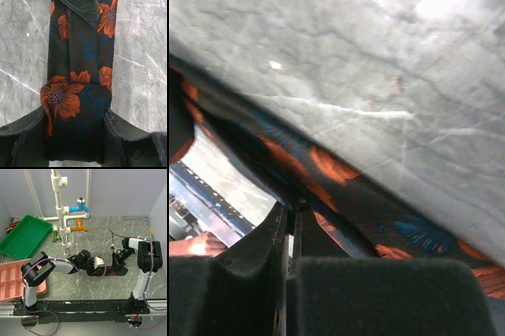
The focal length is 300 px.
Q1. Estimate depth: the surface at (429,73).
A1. About 6.5 centimetres.

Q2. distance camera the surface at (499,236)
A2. About 8.9 centimetres.

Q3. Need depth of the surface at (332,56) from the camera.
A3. About 7.8 centimetres.

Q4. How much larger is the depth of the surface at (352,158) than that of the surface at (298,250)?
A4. About 2.3 centimetres.

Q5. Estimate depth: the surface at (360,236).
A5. About 13.0 centimetres.

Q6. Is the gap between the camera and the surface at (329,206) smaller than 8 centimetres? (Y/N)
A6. N.

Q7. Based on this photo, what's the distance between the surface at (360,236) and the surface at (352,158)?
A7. About 4.0 centimetres.

